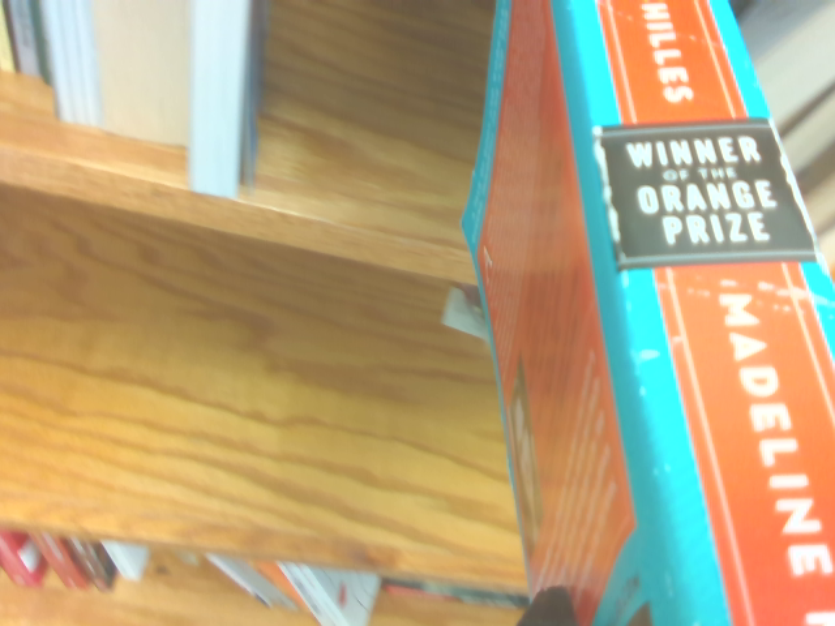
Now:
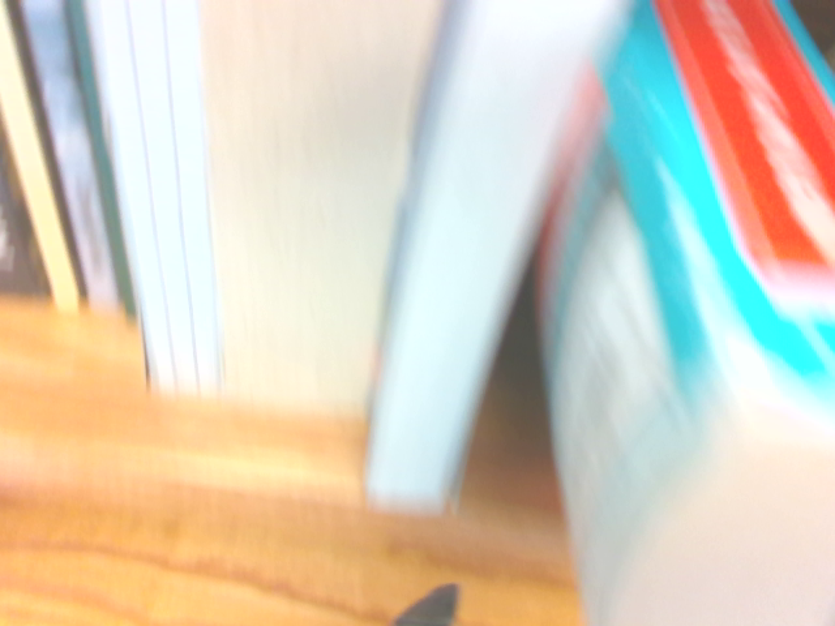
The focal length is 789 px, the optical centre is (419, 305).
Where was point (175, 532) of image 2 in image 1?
[89, 349]
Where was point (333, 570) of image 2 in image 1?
[219, 383]
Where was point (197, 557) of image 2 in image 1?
[108, 367]
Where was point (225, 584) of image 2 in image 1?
[130, 388]
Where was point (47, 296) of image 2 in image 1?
out of view
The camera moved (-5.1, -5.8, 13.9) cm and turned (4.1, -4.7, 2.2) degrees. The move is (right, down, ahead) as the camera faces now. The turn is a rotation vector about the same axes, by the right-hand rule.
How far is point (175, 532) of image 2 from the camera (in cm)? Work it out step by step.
Match in image 1: (89, 349)
Lens distortion: small
Without the rotation = (89, 349) rotated by (-4.1, 4.7, -2.2) degrees = (164, 415)
Shift in y = 415 - 532 = -117 px
Pixels from centre = 415 - 305 = 110 px
Depth = (focal length * move down - pixels from centre * move ahead) / shift = (789 * (-5.8) - 110 * 13.9) / (-117) = (-4576.2 - 1529) / (-117) = -6105.2 / (-117) = 52.2 cm
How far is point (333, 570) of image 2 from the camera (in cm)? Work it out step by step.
Match in image 1: (219, 383)
Lens distortion: small
Without the rotation = (219, 383) rotated by (-4.1, 4.7, -2.2) degrees = (289, 445)
Shift in y = 445 - 570 = -125 px
Pixels from centre = 445 - 305 = 140 px
Depth = (focal length * move down - pixels from centre * move ahead) / shift = (789 * (-5.8) - 140 * 13.9) / (-125) = (-4576.2 - 1946) / (-125) = -6522.2 / (-125) = 52.2 cm
